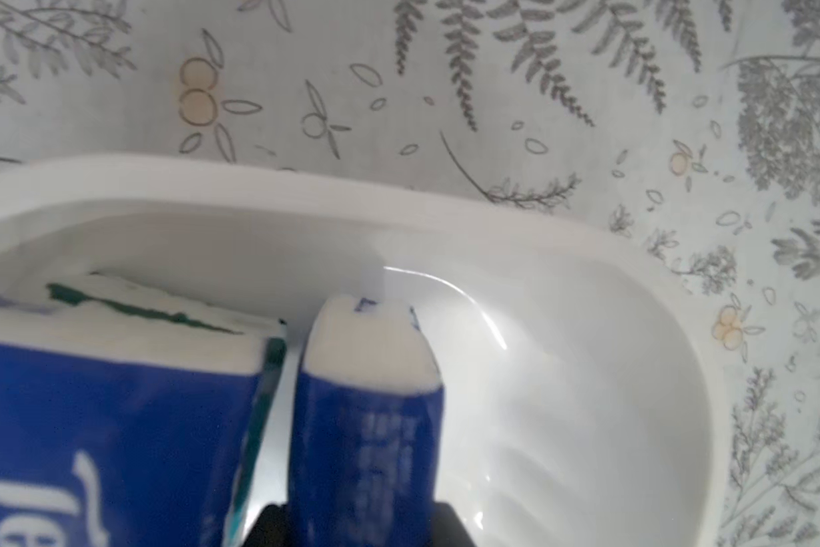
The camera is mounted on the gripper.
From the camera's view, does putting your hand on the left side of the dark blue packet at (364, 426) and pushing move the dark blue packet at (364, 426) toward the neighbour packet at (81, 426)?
no
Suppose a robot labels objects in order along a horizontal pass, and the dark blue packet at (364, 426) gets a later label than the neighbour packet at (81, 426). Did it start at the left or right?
left
